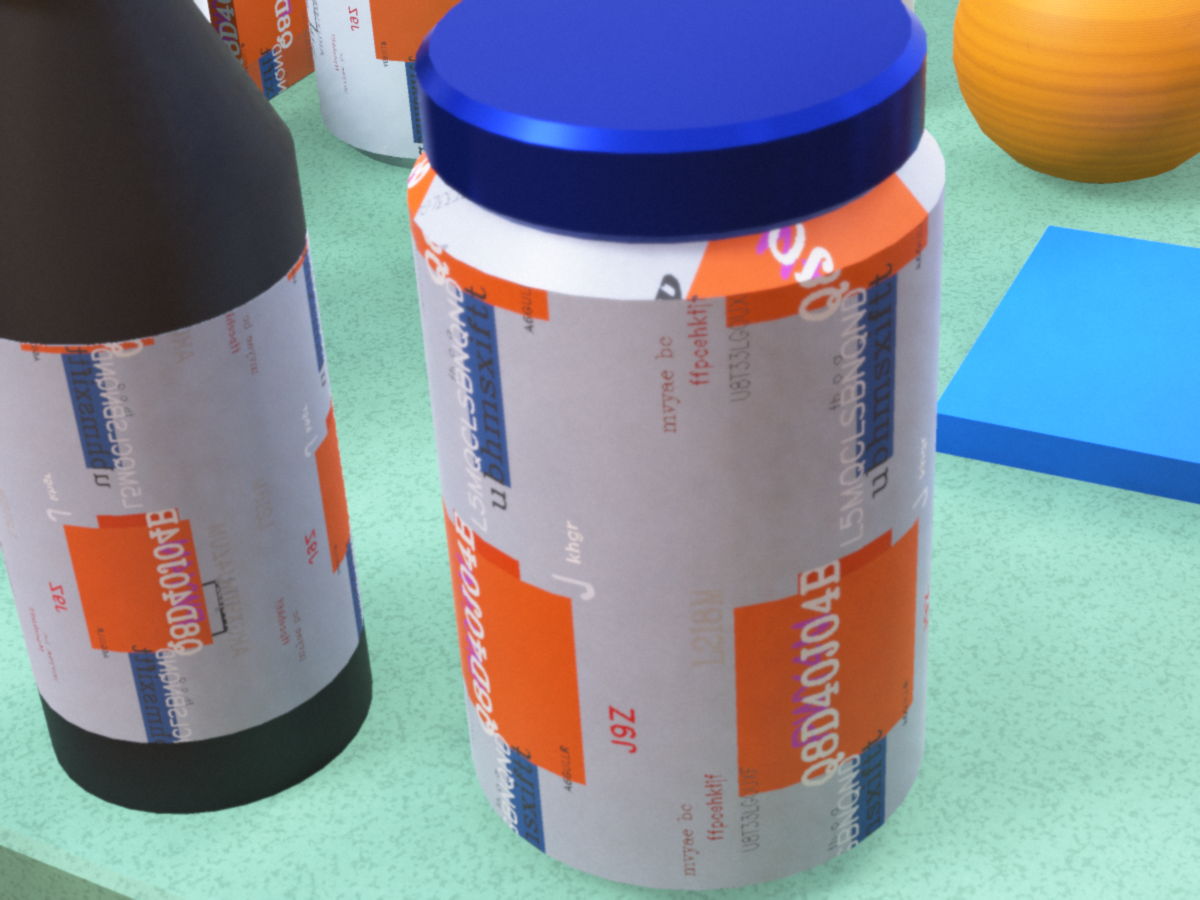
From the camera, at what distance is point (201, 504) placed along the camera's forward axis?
307 millimetres

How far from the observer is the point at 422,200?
0.277 metres

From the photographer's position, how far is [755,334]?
0.847 feet

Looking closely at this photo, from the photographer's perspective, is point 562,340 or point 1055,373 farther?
point 1055,373

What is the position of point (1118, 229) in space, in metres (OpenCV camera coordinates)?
(0.119, -0.051, 0.485)

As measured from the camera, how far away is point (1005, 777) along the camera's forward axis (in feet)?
1.092

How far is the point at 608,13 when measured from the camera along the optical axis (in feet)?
0.917

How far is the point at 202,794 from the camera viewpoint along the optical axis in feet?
1.096

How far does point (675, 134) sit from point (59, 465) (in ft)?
0.357

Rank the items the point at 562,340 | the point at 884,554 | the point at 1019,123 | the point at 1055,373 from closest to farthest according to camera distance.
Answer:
the point at 562,340 < the point at 884,554 < the point at 1055,373 < the point at 1019,123

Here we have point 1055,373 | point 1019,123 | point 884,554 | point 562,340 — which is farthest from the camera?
point 1019,123

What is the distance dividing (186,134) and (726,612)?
0.097m

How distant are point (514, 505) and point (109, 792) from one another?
10.0 cm

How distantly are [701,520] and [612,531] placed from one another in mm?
12

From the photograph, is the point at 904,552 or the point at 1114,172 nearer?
the point at 904,552

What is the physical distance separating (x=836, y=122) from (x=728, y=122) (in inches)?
0.53

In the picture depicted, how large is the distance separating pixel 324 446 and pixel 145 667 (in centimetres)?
4.3

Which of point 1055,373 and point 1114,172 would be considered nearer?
point 1055,373

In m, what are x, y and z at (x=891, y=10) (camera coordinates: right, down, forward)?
(0.038, -0.057, 0.275)

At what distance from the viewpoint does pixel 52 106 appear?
0.917 ft

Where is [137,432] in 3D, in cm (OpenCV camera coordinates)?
(-6.5, -0.2, 29.7)

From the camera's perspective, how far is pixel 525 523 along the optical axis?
28.1cm

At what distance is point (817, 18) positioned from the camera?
274 mm
